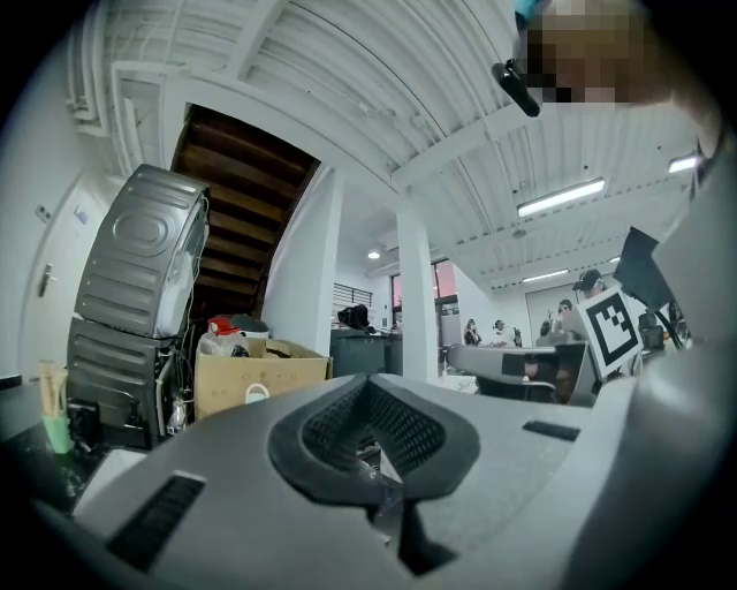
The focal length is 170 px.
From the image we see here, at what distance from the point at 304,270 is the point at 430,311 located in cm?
111.9

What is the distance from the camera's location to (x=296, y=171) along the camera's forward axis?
4.412 feet

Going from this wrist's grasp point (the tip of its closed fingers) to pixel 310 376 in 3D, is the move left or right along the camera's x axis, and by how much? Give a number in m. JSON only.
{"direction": "left", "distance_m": 0.253}

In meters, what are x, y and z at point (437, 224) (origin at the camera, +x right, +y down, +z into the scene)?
(0.995, -1.003, 2.327)

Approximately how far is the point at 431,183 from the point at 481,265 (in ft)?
9.947

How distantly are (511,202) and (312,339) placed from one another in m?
2.505

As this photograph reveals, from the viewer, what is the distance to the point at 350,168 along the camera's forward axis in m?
1.328

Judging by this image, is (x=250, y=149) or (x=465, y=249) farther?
(x=465, y=249)

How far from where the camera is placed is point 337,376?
1186 mm

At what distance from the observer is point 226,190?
1.212 metres

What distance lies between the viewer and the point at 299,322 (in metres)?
1.166

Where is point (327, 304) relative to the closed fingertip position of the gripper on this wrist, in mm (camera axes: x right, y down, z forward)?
(-260, 19, 939)

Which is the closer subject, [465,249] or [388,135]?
[388,135]

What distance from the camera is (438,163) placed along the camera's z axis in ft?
4.208

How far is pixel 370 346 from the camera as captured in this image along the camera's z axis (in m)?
1.349

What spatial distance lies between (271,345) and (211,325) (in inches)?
14.52

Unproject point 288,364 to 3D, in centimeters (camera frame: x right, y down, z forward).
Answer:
(-31.1, 27.9, 61.2)

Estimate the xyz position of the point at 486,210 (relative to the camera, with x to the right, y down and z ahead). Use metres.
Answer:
(1.693, -1.190, 2.071)

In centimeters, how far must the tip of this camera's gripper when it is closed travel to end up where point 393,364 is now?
159.7

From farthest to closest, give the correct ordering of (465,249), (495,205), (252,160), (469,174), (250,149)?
(465,249) → (495,205) → (469,174) → (252,160) → (250,149)

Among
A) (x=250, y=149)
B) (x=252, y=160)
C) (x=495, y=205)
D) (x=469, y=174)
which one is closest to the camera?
(x=250, y=149)

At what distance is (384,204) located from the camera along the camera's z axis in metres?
1.765

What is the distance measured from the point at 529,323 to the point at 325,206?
660.5cm

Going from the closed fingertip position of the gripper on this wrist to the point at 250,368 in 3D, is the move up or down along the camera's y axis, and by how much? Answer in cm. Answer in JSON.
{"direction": "down", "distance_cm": 21.1}

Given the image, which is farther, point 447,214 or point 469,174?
point 447,214

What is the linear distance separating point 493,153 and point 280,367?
242.5 centimetres

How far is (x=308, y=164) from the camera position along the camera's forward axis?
1381 mm
